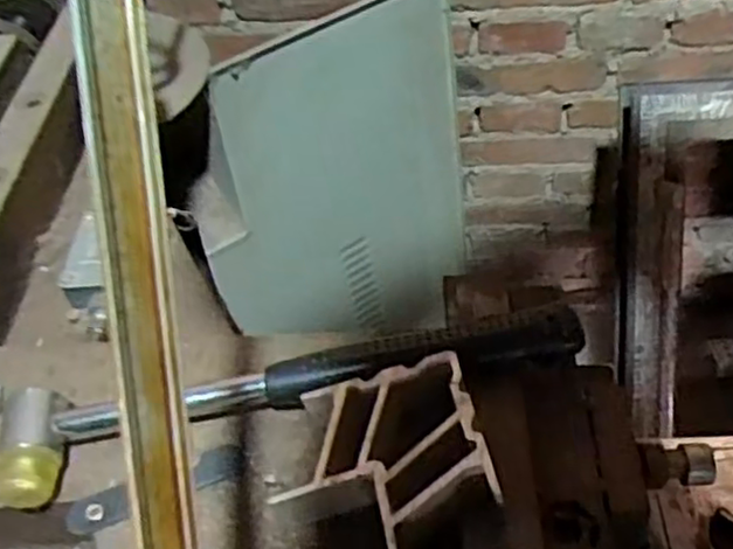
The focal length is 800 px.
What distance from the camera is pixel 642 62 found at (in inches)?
41.64

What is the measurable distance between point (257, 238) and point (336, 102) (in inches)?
8.21

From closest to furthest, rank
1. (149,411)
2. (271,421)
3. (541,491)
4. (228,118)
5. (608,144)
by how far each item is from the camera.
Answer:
(149,411)
(541,491)
(271,421)
(228,118)
(608,144)

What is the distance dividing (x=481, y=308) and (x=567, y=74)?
2.638ft

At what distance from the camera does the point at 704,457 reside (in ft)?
1.087

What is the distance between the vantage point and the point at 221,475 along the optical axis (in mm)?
324

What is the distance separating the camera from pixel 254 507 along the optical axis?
1.039 ft

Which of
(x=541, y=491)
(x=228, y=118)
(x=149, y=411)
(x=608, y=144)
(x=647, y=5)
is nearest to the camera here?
(x=149, y=411)

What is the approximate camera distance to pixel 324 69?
88.5 cm

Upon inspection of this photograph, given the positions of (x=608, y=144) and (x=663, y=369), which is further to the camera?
(x=608, y=144)

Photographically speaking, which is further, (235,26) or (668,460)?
(235,26)

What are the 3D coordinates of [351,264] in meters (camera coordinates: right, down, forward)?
(-0.021, -0.014, 1.117)

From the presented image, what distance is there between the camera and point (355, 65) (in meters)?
0.891

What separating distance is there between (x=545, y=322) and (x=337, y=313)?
0.829 m

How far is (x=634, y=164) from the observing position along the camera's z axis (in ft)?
2.970

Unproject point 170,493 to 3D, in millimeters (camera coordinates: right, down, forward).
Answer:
(-47, 52, 194)

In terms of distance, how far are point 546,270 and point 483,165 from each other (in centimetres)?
26.5

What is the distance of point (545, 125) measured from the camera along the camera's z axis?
1.135 metres

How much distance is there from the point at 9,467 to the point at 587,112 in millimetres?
970

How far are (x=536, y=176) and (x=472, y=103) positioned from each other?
172 mm

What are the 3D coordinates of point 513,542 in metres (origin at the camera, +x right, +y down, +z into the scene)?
(0.054, 0.099, 0.294)

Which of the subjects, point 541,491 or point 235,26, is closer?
point 541,491

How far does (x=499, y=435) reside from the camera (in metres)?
0.315
